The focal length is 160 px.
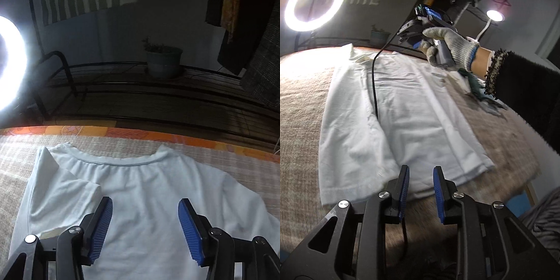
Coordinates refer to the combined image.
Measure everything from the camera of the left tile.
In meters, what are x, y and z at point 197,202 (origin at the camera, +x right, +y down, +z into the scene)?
(0.072, 0.076, 0.175)

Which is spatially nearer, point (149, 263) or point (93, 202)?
point (149, 263)

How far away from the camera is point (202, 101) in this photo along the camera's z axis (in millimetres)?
865

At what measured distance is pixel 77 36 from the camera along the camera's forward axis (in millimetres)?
992

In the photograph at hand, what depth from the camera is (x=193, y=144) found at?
0.829 feet

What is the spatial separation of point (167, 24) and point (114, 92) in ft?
2.005

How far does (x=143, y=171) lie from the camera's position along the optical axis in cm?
21.7

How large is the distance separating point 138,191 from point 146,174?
0.027 m

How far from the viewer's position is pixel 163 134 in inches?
10.74

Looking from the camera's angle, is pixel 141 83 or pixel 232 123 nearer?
pixel 141 83

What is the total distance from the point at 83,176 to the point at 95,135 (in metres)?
0.088

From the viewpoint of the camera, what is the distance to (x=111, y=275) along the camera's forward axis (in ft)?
0.405

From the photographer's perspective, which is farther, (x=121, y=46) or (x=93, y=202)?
(x=121, y=46)

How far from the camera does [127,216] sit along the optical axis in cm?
17.4

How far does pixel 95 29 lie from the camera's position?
3.112ft

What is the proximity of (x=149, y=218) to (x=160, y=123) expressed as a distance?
0.622 m

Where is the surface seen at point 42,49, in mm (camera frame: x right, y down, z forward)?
(-515, -498, 615)

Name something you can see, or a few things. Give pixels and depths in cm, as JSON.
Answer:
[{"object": "shirt", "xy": [147, 211], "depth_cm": 17.5}, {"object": "black metal rack", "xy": [168, 94], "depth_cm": 90.7}]
